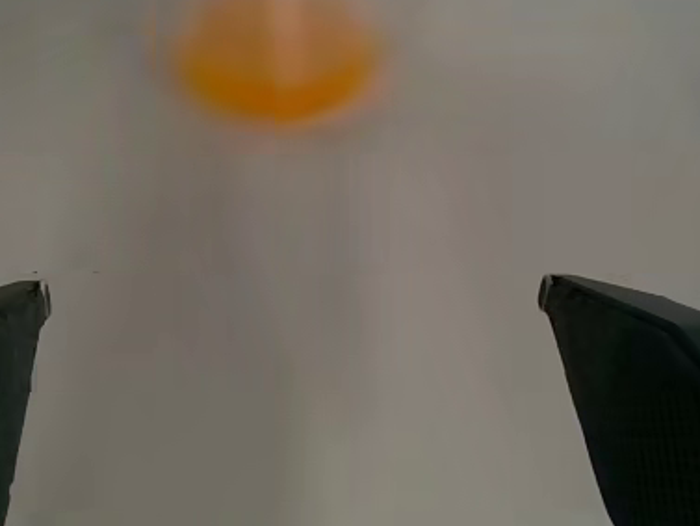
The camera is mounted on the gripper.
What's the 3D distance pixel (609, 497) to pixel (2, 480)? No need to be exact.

0.07 metres

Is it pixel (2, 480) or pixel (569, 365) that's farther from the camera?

pixel (569, 365)

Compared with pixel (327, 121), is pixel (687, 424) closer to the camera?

yes

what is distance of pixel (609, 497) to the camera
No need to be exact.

0.09 metres

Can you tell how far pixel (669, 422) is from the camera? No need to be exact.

0.08 metres

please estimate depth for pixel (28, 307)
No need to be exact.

0.09 metres

